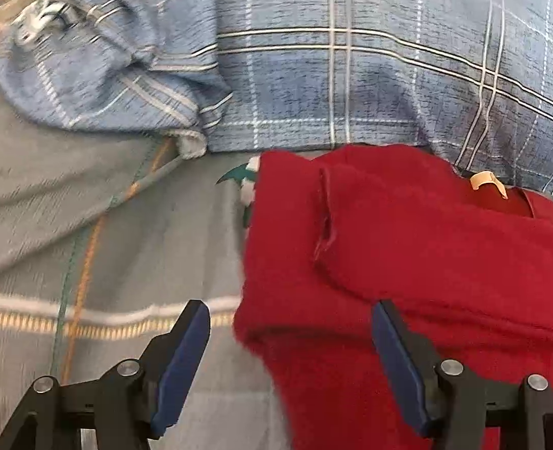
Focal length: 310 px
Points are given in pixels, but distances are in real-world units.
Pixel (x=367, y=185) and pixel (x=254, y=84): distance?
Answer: 0.151 meters
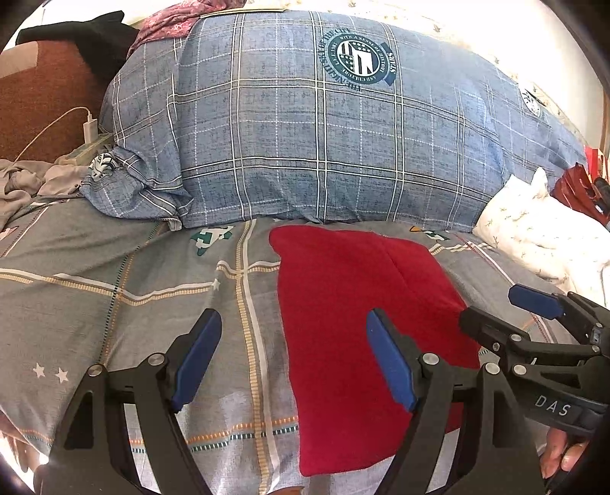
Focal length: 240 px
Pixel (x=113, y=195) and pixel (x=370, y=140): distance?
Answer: 0.462 meters
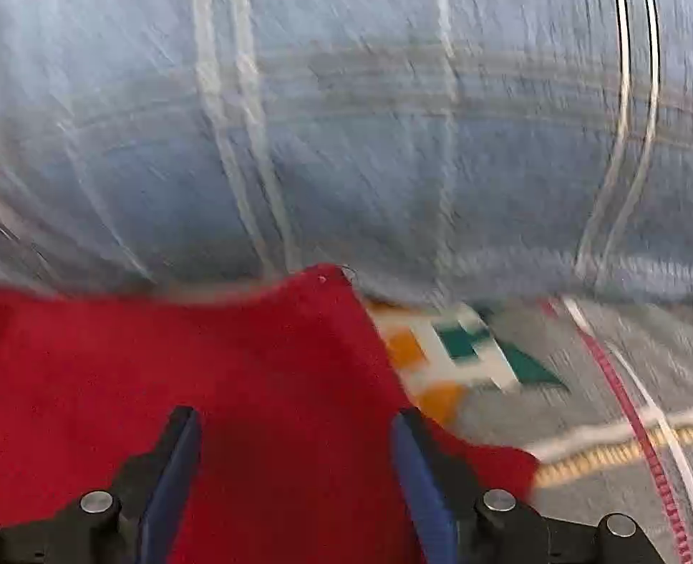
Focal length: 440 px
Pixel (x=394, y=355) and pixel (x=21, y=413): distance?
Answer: 0.160 meters
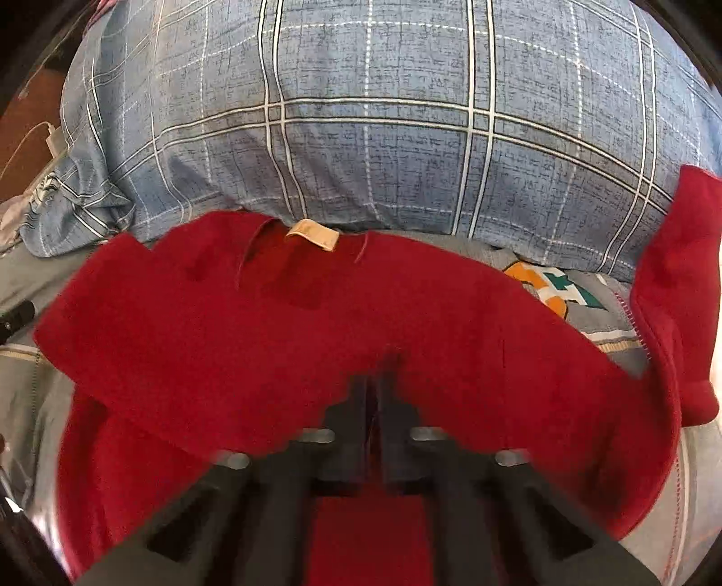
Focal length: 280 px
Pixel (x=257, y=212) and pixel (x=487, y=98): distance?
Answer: 0.216 meters
